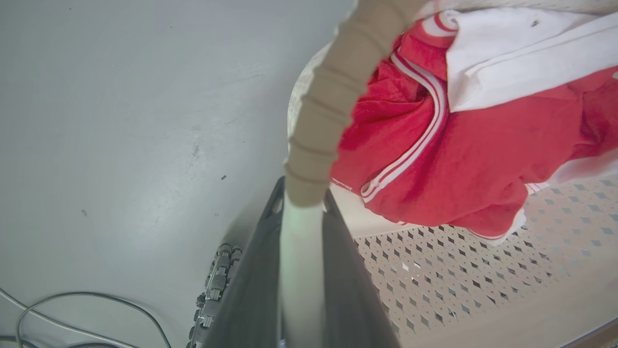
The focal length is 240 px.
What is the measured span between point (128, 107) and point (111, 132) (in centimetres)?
4.9

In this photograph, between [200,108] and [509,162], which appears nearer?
[509,162]

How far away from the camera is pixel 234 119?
1.254 ft

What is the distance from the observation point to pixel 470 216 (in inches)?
9.06

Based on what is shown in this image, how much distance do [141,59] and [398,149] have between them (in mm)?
375

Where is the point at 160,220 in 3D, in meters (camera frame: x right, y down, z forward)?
(-0.255, 0.094, 0.401)

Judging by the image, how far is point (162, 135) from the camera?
0.37 meters

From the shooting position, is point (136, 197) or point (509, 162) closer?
point (509, 162)

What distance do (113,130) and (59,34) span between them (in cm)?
15.0

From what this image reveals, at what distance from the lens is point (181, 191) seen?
0.40 meters

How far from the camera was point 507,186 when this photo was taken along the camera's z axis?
0.21 meters

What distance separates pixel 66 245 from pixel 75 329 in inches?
7.45

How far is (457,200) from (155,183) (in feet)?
1.39

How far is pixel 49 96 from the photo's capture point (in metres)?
0.33

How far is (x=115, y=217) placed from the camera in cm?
38.6

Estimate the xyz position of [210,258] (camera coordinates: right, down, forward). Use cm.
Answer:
(-18.2, 17.3, 43.4)

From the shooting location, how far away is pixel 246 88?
37.4cm

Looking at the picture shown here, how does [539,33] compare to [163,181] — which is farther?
[163,181]

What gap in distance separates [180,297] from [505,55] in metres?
0.58

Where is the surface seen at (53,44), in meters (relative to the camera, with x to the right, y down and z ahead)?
(-0.365, -0.172, 0.314)

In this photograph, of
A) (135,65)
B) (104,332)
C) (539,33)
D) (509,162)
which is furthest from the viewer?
(104,332)

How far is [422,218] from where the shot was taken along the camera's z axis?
22.2 centimetres

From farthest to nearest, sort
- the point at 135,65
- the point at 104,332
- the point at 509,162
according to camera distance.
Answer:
the point at 104,332 > the point at 135,65 > the point at 509,162
